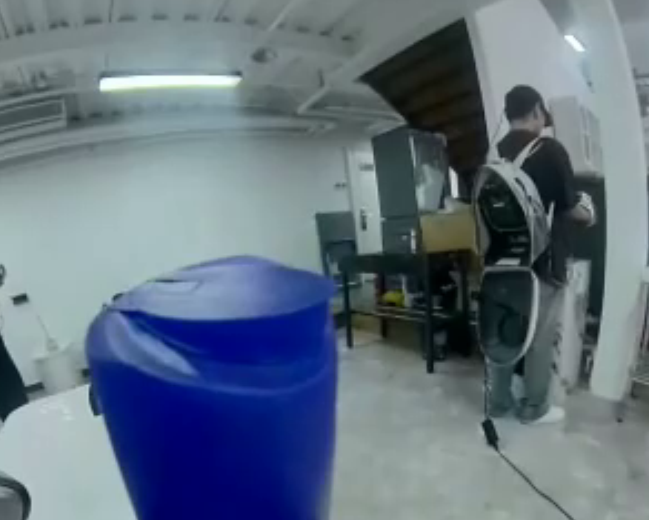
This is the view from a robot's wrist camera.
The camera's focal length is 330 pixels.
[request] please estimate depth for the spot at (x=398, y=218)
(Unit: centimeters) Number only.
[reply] 349.8
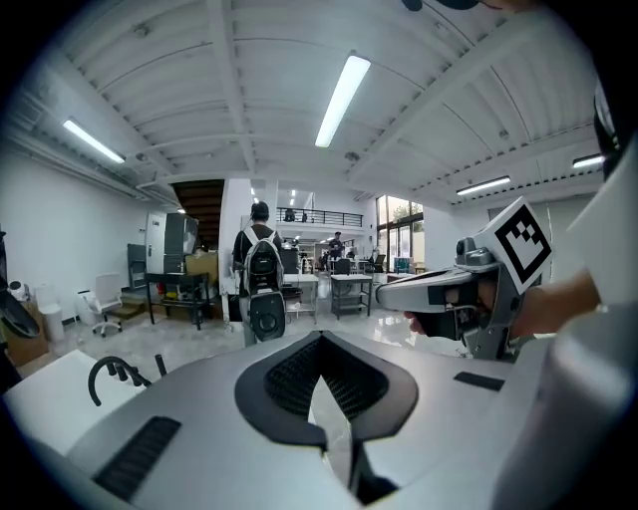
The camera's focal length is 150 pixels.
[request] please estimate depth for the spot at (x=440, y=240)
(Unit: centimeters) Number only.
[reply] 448.3
